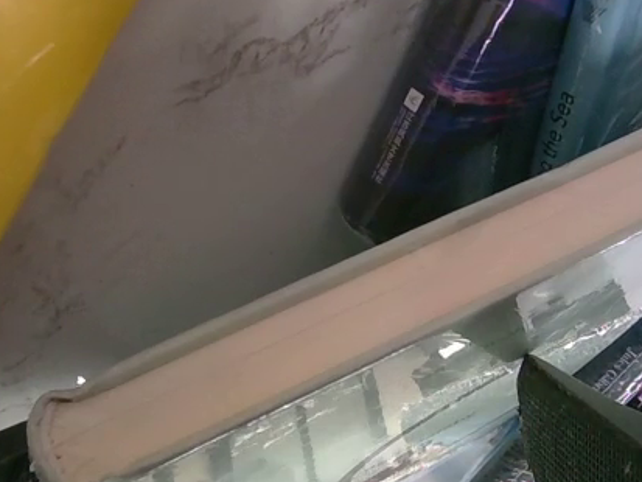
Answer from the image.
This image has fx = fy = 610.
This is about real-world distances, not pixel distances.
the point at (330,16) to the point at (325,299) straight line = 0.052 meters
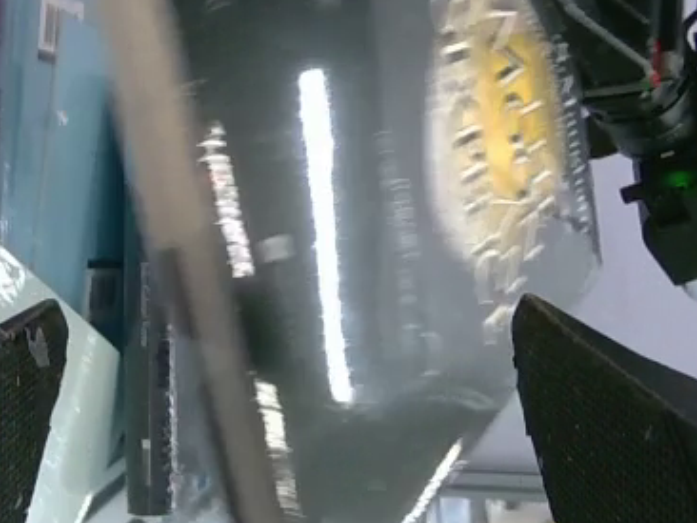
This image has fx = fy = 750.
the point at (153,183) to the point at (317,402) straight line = 0.055 meters
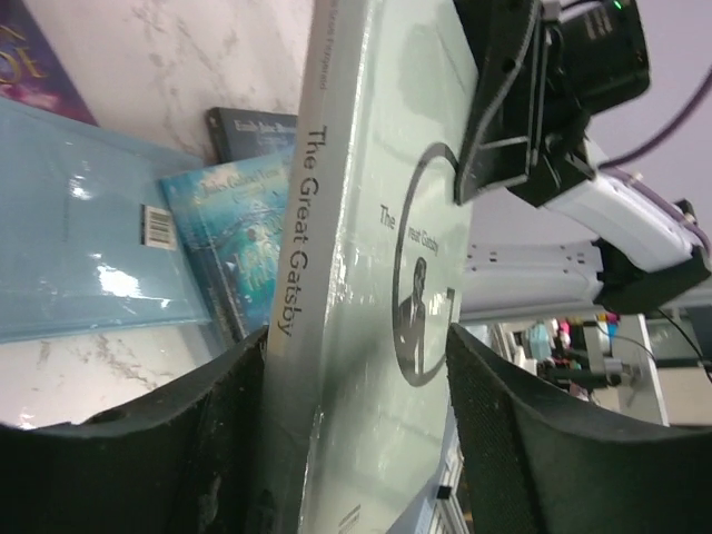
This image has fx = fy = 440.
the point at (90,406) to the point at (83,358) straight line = 0.035 meters
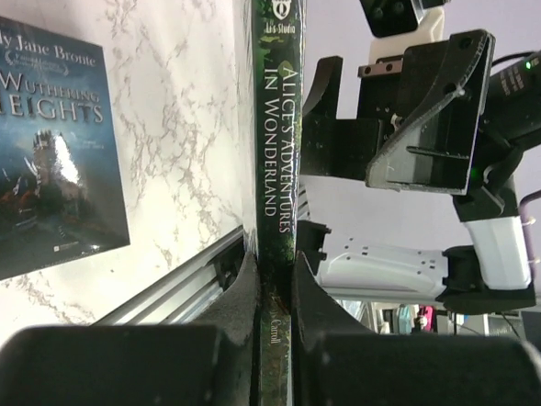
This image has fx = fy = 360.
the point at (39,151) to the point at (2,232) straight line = 0.077 meters
